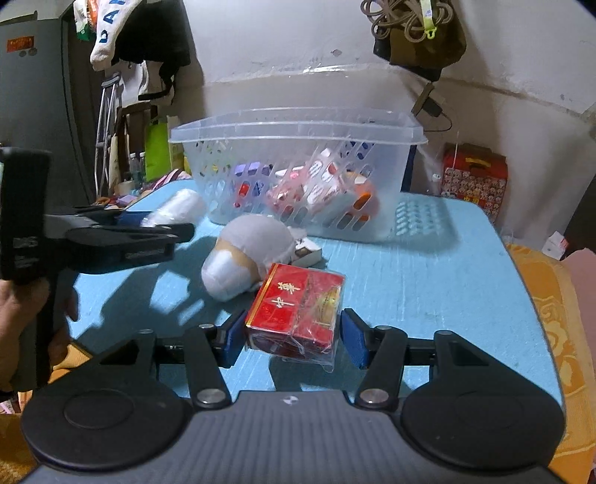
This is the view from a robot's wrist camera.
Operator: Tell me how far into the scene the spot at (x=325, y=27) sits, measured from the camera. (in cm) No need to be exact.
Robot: roughly 78 centimetres
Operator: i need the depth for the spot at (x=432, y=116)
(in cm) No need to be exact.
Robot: roughly 81 centimetres
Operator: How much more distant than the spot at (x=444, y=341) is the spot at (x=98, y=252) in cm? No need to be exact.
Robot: roughly 6 centimetres
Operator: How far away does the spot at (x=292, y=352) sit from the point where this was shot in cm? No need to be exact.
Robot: roughly 12 centimetres
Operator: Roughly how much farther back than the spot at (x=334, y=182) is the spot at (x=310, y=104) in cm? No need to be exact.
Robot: roughly 71 centimetres
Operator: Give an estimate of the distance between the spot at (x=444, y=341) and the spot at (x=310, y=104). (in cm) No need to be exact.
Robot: roughly 107 centimetres
